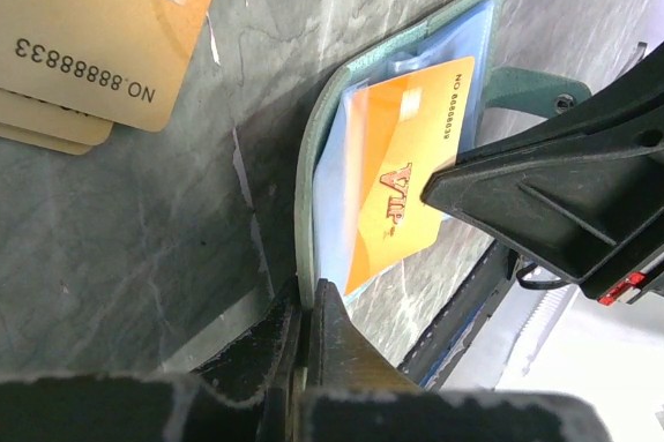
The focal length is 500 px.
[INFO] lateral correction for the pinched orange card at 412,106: right
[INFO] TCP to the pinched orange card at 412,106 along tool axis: 5.3 cm
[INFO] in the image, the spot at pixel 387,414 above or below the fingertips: below
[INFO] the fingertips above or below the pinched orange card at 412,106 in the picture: below
